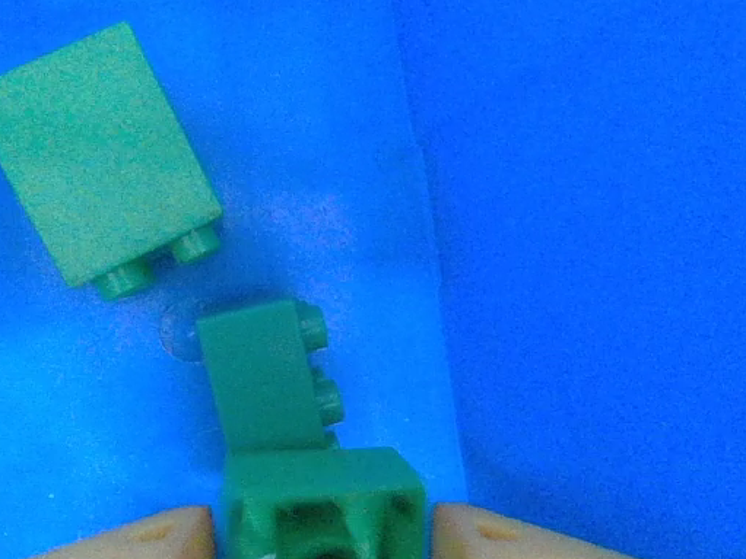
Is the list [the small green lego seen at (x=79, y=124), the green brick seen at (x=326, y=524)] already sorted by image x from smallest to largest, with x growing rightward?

yes

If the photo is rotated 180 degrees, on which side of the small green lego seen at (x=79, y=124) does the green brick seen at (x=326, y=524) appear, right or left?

left

